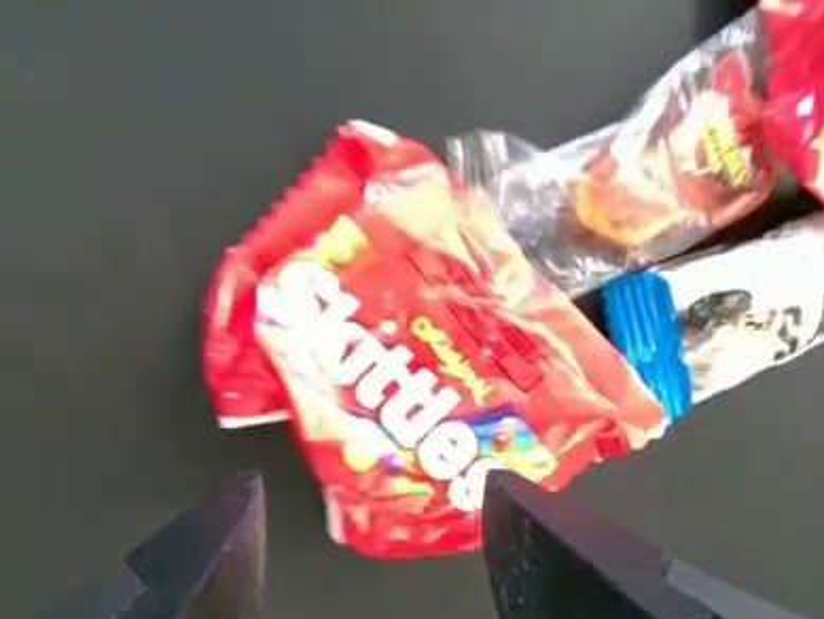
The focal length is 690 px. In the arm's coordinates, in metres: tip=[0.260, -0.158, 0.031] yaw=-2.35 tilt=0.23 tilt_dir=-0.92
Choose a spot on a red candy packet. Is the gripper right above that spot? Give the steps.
Red candy packet: at (386, 314)
Spot straight below the gripper: (370, 464)
Gap right in the picture ≈ 0.003 m
Gap up in the picture ≈ 0.028 m
Picture right, in the arm's axes = (cos(yaw), sin(yaw)) = (cos(-2.35), sin(-2.35)) = (-0.703, -0.711)
Picture up, in the arm's axes = (-sin(yaw), cos(yaw)) = (0.711, -0.703)
Move = gap right · picture right + gap up · picture up = 0.003 · (-0.703, -0.711) + 0.028 · (0.711, -0.703) = (0.018, -0.022) m
New position = tip + move = (0.260, -0.158) + (0.018, -0.022) = (0.278, -0.180) m
Length of the move = √(0.018² + (-0.022)²) = 0.028 m
Lined up (within 0.02 m)? 0.028 ≥ 0.02, so no
